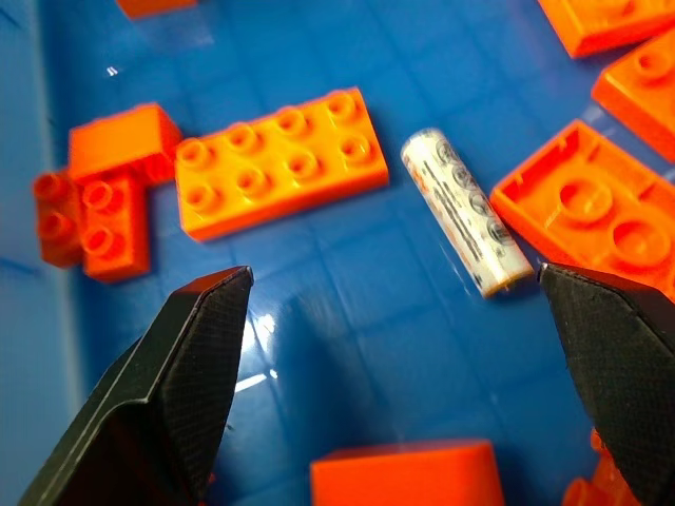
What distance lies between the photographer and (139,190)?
133mm

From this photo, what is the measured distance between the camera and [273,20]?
0.16 meters

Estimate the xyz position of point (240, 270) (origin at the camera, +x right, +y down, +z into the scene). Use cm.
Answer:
(-2.1, 0.4, 9.6)

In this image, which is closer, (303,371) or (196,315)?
(196,315)

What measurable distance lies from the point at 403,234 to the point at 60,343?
10.3 cm

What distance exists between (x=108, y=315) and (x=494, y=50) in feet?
0.49

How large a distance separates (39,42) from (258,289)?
14.8cm

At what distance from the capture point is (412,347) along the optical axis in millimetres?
107

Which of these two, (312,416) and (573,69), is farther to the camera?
(573,69)

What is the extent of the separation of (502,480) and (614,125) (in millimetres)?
103

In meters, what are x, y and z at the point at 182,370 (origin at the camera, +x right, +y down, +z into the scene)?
(-0.023, 0.018, 0.064)

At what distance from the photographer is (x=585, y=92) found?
0.13 meters

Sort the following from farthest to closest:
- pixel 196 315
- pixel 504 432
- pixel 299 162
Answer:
pixel 299 162 > pixel 504 432 > pixel 196 315

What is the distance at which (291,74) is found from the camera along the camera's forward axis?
14.5cm

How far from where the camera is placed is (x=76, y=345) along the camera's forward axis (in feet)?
0.40

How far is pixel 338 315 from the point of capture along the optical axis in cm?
11.3

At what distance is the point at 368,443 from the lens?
0.331 feet

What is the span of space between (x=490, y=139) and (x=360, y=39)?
0.06 m

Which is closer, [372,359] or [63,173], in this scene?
[372,359]

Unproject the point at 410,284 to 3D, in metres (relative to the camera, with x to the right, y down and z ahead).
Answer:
(0.021, 0.008, 0.112)

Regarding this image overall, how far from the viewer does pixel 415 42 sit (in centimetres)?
14.3

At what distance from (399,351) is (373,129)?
69 mm

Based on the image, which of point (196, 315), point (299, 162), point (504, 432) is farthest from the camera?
point (299, 162)
